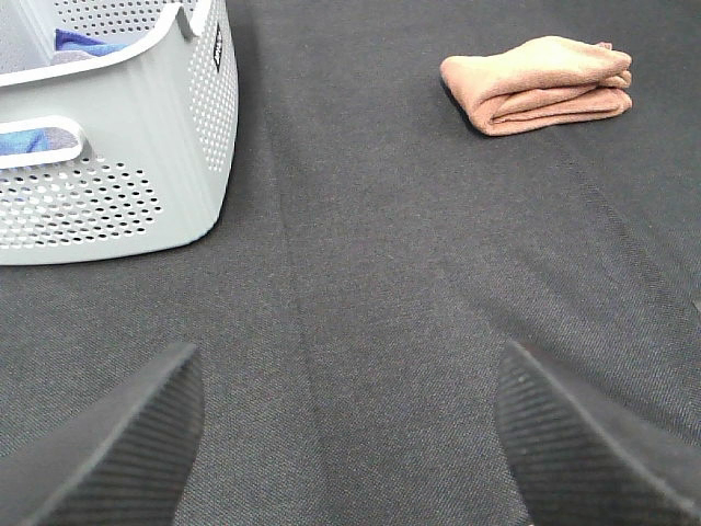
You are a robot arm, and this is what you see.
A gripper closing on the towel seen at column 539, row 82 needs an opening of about 9.1 cm.
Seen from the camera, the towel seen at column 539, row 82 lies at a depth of 51.9 cm.
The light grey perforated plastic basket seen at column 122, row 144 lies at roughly 36.7 cm from the camera.
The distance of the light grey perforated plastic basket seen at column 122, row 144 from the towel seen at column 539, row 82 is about 37.7 cm.
